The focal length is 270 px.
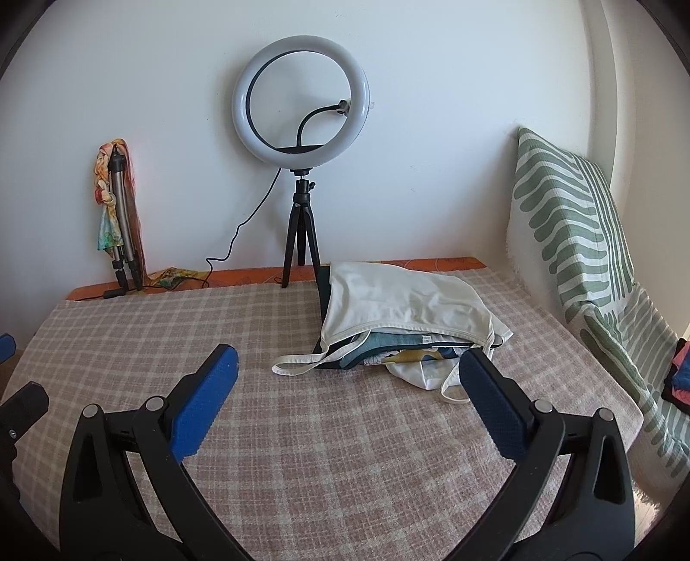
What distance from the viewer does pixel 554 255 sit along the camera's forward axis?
506 millimetres

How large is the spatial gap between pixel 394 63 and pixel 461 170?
308 millimetres

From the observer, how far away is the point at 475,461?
21.2 centimetres

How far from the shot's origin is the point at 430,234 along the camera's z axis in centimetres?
65.6

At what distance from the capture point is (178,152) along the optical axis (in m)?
0.418

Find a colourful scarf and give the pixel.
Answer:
[117, 215]

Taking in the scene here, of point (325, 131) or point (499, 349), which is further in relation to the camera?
point (325, 131)

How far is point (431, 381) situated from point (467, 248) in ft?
1.662

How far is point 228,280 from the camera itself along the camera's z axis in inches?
20.85

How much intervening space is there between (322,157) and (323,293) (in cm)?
22.8

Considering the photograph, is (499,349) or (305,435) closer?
(305,435)

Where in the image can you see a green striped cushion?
(574, 241)

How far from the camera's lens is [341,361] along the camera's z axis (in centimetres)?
30.7

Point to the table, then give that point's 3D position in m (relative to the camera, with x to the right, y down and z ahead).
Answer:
(302, 432), at (-0.049, 0.175, 0.251)

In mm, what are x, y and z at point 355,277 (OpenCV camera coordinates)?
(12, 8, 405)

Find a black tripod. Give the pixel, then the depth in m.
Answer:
(302, 172), 0.450 m

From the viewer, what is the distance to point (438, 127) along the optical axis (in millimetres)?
520

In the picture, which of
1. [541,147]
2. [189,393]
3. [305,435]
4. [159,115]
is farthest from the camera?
[541,147]

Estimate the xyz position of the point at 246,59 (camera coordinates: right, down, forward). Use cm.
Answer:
(-19.5, -41.1, 36.1)

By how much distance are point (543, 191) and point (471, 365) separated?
2.176 feet

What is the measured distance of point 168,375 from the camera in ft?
0.958
